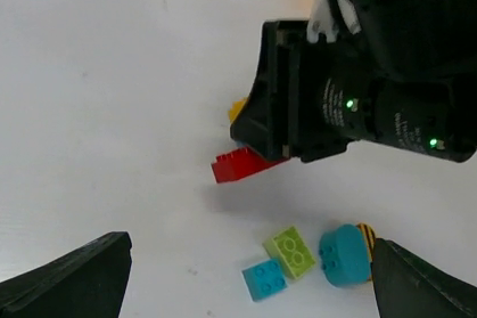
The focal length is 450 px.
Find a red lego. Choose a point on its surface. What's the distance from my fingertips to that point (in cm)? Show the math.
Where the fingertips would meet: at (248, 246), depth: about 14.9 cm
Red lego: at (241, 163), depth: about 36.8 cm
Forward = object depth - fingertip depth = 36.8 - 14.9 = 21.9 cm
Right of the fingertips: about -1.4 cm
Down from the fingertips: about -4.4 cm
Total distance = sqrt(forward^2 + right^2 + down^2) = sqrt(21.9^2 + (-1.4)^2 + (-4.4)^2) = 22.4 cm
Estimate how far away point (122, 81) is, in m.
0.437
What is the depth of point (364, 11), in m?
0.208
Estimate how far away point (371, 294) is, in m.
0.501
